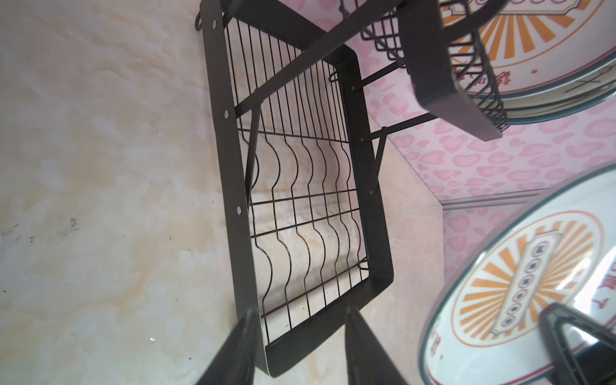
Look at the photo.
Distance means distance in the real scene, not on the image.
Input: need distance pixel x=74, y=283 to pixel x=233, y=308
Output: 14.9cm
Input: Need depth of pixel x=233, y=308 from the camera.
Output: 26.8cm
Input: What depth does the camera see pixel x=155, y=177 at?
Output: 22.5cm
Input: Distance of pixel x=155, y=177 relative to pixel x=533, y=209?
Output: 30.2cm
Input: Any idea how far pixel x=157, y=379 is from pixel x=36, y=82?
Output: 26.4cm
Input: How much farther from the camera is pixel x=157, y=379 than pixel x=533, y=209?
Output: 7.3cm
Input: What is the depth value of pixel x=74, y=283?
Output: 17.8cm
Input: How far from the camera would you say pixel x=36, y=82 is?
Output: 17.5cm
